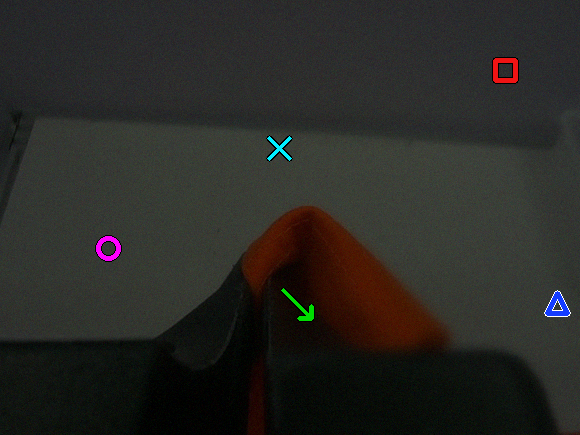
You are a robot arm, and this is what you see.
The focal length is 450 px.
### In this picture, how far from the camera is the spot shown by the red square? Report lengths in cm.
73.3

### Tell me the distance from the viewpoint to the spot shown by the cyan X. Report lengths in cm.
77.4

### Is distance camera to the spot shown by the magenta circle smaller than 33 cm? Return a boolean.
False

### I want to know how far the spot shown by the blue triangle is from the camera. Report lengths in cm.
70.0

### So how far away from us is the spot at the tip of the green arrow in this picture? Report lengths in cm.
9.5

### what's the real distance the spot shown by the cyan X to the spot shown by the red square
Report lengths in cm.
39.5

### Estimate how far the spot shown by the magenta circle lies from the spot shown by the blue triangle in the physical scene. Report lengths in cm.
68.8

